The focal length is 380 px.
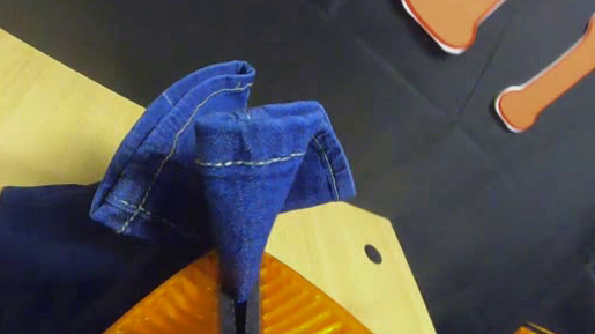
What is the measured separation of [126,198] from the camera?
129 millimetres

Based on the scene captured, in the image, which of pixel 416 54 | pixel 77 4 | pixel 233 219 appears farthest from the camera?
pixel 416 54

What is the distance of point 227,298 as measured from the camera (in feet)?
0.361

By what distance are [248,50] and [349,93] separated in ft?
0.576

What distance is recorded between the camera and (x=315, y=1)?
408 mm

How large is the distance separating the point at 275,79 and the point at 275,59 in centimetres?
3.7

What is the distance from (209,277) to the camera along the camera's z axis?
0.399 ft

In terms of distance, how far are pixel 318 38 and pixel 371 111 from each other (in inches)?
7.30

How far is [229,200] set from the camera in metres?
0.099

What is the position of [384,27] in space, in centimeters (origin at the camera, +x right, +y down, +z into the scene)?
(12.1, -20.4, 45.0)

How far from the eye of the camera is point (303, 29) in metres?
0.441

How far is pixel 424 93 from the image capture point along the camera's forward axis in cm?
56.9

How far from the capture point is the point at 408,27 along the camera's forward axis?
1.481 feet

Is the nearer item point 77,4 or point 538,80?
point 77,4

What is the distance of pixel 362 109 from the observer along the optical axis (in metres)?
0.583

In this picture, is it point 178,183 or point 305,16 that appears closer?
point 178,183

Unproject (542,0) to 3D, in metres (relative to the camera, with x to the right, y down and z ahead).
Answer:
(0.398, -0.258, 0.429)

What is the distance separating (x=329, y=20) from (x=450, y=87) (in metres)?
0.259

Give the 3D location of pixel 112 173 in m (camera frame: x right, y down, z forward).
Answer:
(-0.068, 0.005, 0.126)

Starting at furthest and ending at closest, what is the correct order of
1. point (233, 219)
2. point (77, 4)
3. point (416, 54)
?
point (416, 54), point (77, 4), point (233, 219)

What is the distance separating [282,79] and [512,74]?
0.413 m

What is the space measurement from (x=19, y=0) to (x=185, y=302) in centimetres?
47.1

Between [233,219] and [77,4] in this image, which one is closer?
[233,219]
